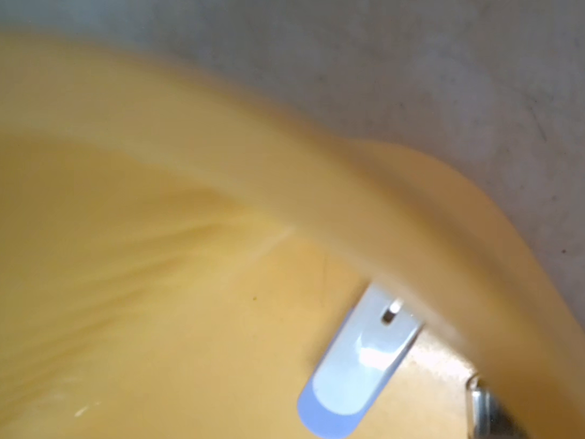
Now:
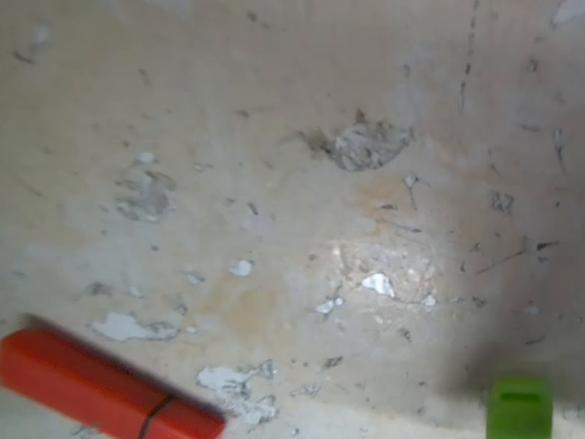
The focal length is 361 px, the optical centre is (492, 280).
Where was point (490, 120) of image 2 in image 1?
out of view
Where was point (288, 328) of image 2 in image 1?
out of view
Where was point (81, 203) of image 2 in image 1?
out of view
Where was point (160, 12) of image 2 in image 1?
out of view
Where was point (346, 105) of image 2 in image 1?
out of view
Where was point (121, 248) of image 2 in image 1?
out of view
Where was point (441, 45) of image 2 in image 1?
out of view
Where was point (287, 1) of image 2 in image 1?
out of view
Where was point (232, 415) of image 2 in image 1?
out of view
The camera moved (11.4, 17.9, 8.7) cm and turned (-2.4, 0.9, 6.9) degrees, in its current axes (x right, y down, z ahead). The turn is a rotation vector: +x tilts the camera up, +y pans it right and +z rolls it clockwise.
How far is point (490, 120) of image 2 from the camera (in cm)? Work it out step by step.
Same point in image 1: out of view, so can't triangulate
Estimated depth ~ 7.7 cm
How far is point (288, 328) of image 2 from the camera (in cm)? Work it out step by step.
Same point in image 1: out of view, so can't triangulate
Estimated depth ~ 9.9 cm
